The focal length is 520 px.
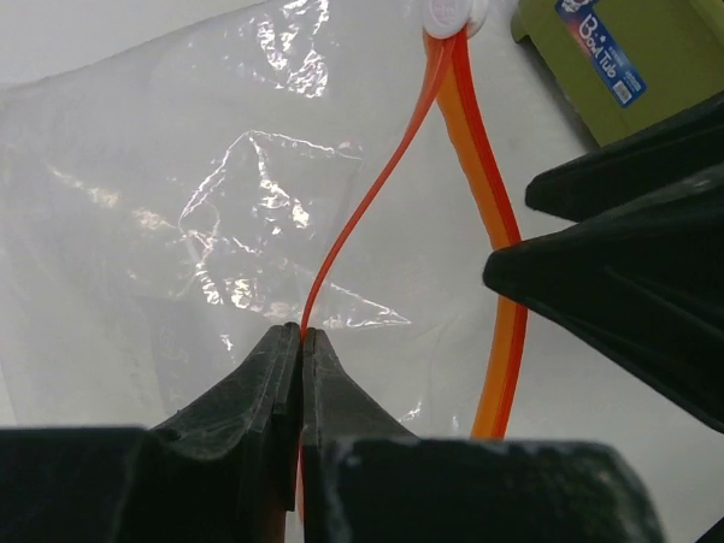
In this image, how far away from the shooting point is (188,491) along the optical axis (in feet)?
0.14

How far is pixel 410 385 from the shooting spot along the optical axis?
38.2 cm

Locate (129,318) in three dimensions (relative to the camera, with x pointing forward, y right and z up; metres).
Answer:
(0.335, -0.155, -0.031)

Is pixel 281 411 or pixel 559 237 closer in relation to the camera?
pixel 281 411

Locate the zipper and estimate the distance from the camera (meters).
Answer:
(368,200), 0.423 meters

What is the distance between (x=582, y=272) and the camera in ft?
0.51

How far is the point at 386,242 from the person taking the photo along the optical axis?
16.62 inches

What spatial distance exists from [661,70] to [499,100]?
139 mm

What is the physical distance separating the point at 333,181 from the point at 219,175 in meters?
0.09

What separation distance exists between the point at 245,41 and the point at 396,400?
0.32 metres

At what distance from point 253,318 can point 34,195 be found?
6.91 inches

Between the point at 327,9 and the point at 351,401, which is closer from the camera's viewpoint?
the point at 351,401

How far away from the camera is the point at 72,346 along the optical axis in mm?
318

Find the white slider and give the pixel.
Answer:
(453, 5)

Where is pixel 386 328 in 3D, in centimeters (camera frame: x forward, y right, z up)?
(39.4, 1.7, -4.2)

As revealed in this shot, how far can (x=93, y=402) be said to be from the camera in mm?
309

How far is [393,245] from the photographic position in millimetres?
423

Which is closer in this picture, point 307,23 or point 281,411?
point 281,411

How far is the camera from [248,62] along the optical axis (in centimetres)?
43.8
